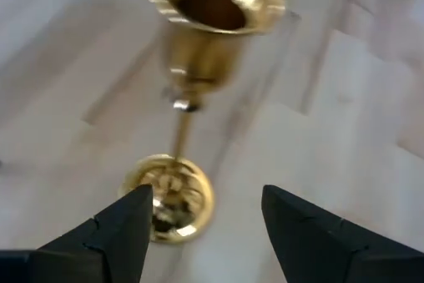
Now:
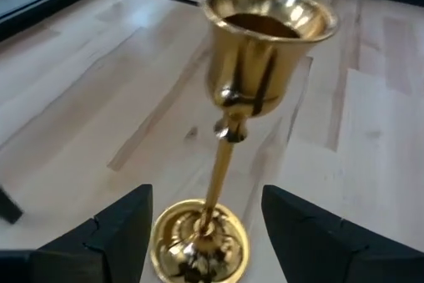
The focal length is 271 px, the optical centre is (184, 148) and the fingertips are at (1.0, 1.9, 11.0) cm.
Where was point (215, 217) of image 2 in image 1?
[182, 173]
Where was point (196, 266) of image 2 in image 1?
[164, 216]
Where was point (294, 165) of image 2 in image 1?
[265, 127]
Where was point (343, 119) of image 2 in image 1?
[318, 84]
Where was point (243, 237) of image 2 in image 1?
[207, 191]
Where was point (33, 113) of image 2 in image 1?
[3, 60]
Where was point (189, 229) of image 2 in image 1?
[156, 183]
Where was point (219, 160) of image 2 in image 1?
[179, 125]
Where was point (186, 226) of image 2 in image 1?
[155, 179]
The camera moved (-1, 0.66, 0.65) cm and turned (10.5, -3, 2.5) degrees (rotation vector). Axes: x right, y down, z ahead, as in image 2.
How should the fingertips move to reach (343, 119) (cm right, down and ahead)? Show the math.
Match in image 1: (318, 84)
Lens distortion: small
Without the rotation = (318, 84) rotated by (-10.5, 3, -2.5) degrees = (330, 128)
Parallax in x = 330 - 343 = -13 px
Pixels from centre = 330 - 184 = 146 px
Depth = (focal length × move right - pixels from centre × move ahead) / parallax = (271 × (-1) - 146 × 0.65) / (-13) = (-271 - 94.9) / (-13) = -365.9 / (-13) = 28.1 cm
Right of the camera ≈ 16.6 cm
Down from the camera ≈ -3.0 cm
Offset = (right, down, depth) - fingertips = (16.6, -3.0, 28.1) - (1.0, 1.9, 11.0) = (15.6, -4.9, 17.1) cm
Would the fingertips close on that exact spot? no
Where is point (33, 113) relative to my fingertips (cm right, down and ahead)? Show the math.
Match in image 1: (3, 60)
Lens distortion: small
Without the rotation = (3, 60) rotated by (-10.5, 3, -2.5) degrees = (27, 121)
Parallax in y = 121 - 113 = 8 px, too small to triangulate
Depth ≈ 26.2 cm
Right of the camera = (x - centre x) × depth / focal length = (33 - 184) × 26.2 / 271 = -14.6 cm
Down from the camera = (y - centre y) × depth / focal length = (113 - 148) × 26.2 / 271 = -3.4 cm
Offset = (right, down, depth) - fingertips = (-14.6, -3.4, 26.2) - (1.0, 1.9, 11.0) = (-15.6, -5.3, 15.2) cm
Would the fingertips close on that exact spot? no
